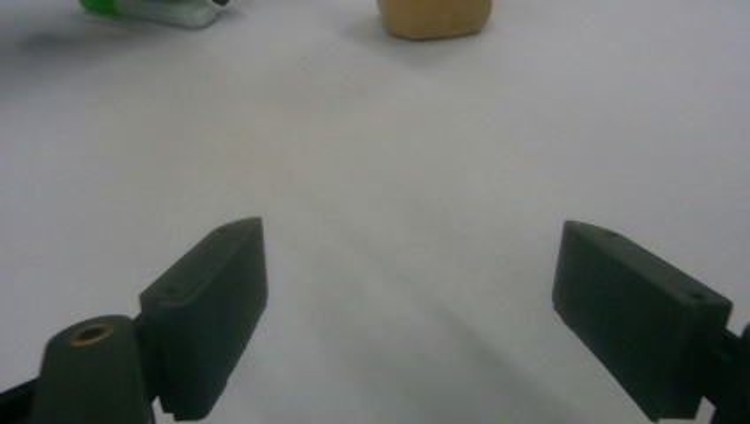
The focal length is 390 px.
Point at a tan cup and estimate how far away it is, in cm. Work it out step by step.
Position in the image: (418, 20)
Opposite edges: (382, 20), (485, 20)
Size in pixels = 485 - 382 = 103 px
Physical size ~ 6.9 cm
Depth = focal length * physical size / size in pixels = 390 * 6.9 / 103 = 26.1 cm
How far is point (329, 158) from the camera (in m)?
0.192
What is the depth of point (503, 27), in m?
0.276
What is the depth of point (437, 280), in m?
0.147
